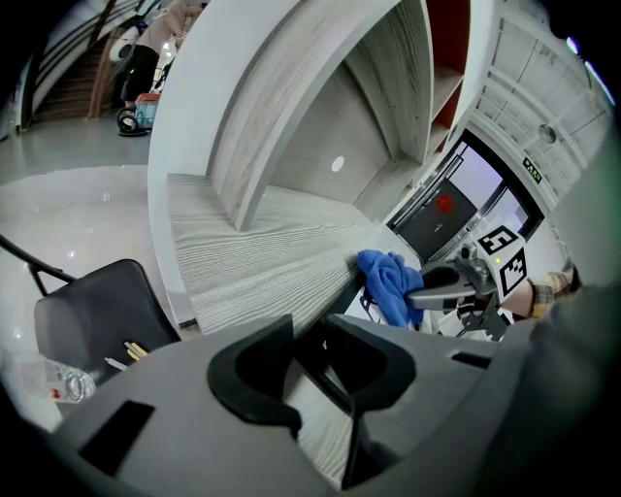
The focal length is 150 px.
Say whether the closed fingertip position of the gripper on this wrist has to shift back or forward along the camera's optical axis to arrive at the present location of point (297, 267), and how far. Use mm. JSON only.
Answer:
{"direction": "forward", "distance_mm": 50}

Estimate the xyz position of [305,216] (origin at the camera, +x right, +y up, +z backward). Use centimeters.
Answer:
(-0.8, 5.5, -26.7)

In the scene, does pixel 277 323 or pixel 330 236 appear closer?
pixel 277 323

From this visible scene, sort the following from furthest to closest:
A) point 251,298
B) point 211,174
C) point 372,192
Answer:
point 372,192 > point 211,174 > point 251,298

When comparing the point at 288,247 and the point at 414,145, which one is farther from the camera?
the point at 414,145

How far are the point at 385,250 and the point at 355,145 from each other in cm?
32.6

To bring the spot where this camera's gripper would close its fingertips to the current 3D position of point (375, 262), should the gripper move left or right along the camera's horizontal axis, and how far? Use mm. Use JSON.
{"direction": "right", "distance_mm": 83}

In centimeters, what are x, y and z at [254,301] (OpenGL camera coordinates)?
(-4.2, -4.2, -10.5)

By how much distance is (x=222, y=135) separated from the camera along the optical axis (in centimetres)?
15.1

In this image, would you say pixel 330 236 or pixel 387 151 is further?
pixel 387 151

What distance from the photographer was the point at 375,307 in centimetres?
16.8

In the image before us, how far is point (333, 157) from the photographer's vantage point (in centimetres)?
35.4

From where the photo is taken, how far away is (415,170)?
1.597 feet

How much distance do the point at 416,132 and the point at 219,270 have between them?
0.550 metres

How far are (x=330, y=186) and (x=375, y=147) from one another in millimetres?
212

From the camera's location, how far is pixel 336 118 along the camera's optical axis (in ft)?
0.834

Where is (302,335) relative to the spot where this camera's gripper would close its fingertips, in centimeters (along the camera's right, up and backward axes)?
(-1.4, -1.8, 0.3)

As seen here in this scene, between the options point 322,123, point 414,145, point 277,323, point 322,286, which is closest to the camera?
point 277,323

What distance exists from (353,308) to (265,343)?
0.102m

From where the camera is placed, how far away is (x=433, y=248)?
9.097 ft

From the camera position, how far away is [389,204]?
22.98 inches

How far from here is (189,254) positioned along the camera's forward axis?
0.098 meters

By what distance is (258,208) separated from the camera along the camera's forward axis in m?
0.203

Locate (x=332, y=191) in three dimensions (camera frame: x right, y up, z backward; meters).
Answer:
(0.078, 0.190, -0.483)

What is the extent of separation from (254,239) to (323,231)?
14.1 centimetres

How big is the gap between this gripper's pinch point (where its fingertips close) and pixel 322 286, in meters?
0.050

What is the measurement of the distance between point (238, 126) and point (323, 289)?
0.207m
